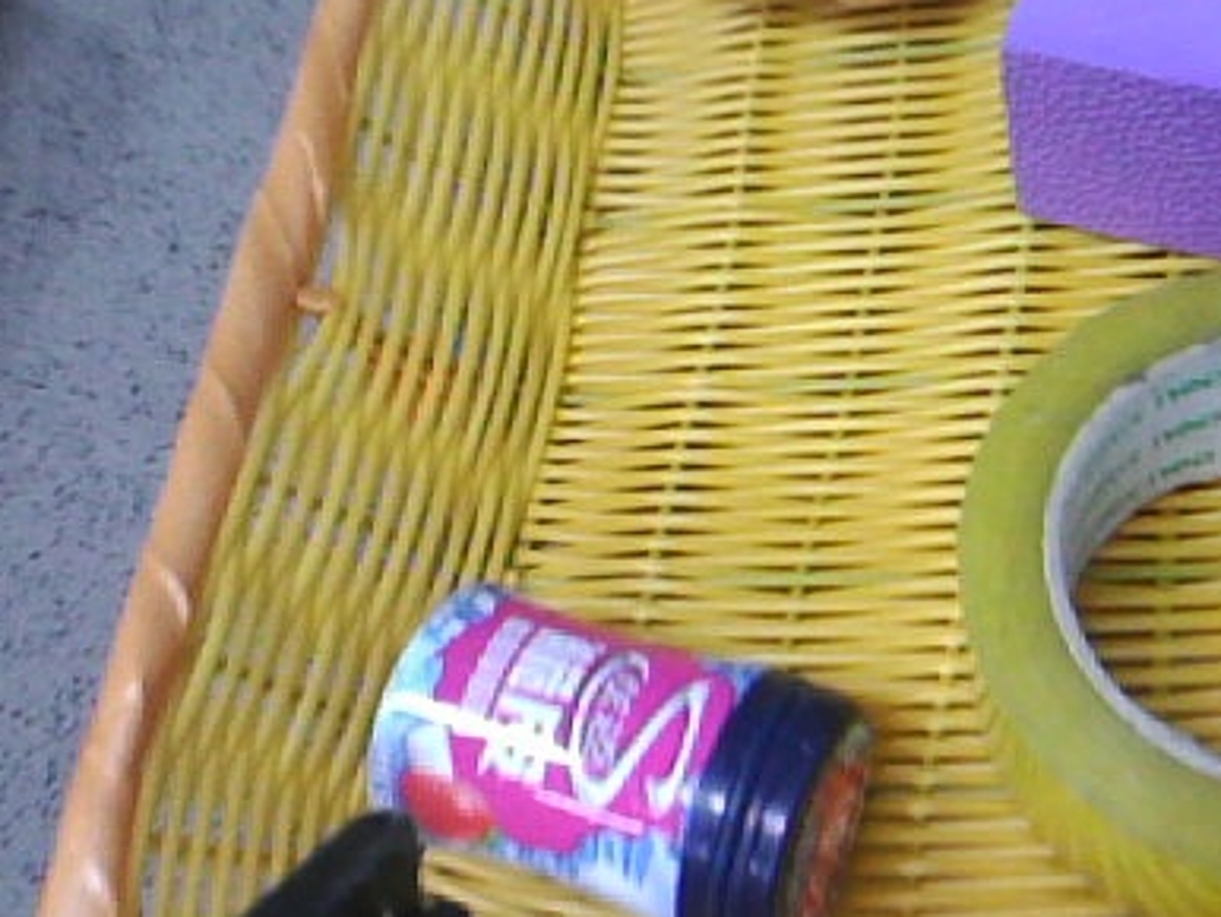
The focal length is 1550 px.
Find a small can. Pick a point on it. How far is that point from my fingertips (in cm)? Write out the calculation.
Where the fingertips would meet: at (868, 912), depth ≈ 11.7 cm
Small can: at (681, 782), depth ≈ 25.2 cm
Forward = object depth - fingertip depth = 25.2 - 11.7 = 13.5 cm
Right of the fingertips ≈ -2.7 cm
Down from the fingertips ≈ 1.6 cm
Distance = √(forward² + right² + down²) = √(13.5² + (-2.7)² + 1.6²) = 13.9 cm
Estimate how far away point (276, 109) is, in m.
0.415
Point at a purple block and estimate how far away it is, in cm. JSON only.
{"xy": [1178, 30], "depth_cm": 29.3}
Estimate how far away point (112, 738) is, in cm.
26.3
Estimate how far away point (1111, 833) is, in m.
0.239
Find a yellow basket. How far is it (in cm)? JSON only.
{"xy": [643, 286], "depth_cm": 36.1}
